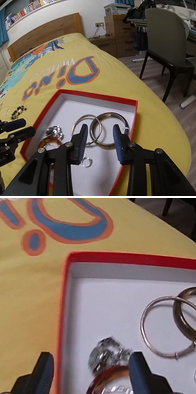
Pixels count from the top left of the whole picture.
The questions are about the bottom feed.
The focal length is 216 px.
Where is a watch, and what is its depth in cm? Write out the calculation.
Location: (107, 359)
Endpoints: (102, 339), (113, 366)
Apparent span = sqrt((113 - 102)**2 + (366 - 339)**2) = 29 px
True span ~ 2.7 cm
Distance = focal length * true span / apparent span = 216 * 2.7 / 29 = 20.1 cm
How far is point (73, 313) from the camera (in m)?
0.223
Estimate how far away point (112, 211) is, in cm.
35.9
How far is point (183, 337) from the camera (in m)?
0.214
